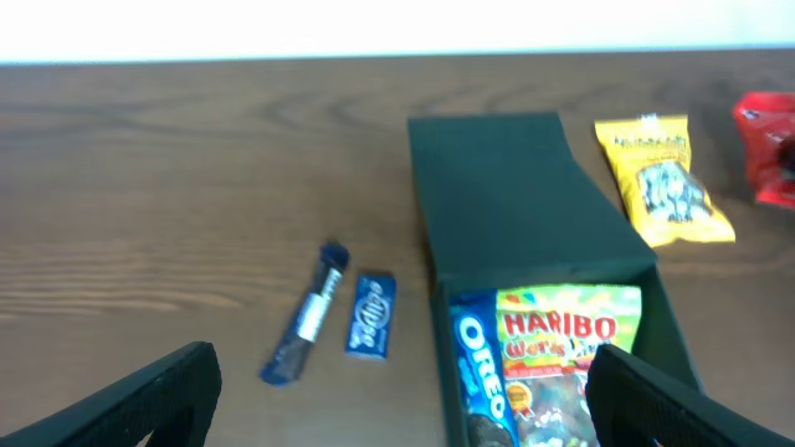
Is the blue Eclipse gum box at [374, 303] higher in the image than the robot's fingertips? yes
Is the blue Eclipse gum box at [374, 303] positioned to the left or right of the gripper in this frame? left
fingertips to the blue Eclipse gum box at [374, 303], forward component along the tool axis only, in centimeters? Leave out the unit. 24.7
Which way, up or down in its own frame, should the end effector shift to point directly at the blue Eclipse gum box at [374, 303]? down
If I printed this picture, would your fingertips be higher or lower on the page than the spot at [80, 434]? higher
